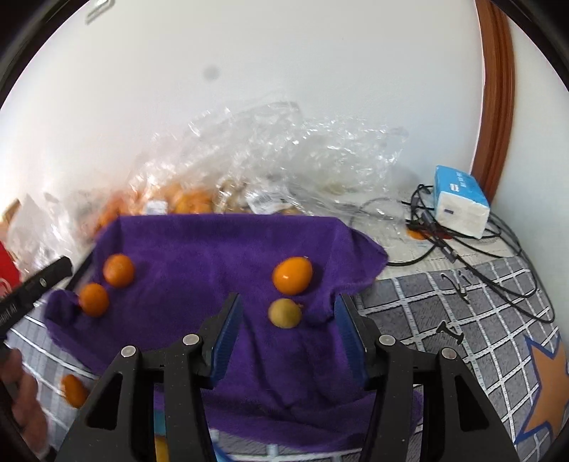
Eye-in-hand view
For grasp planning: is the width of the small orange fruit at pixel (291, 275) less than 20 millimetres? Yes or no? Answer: No.
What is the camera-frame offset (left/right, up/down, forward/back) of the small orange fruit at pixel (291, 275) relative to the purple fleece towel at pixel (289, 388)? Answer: 2 millimetres right, 75 millimetres up and 54 millimetres forward.
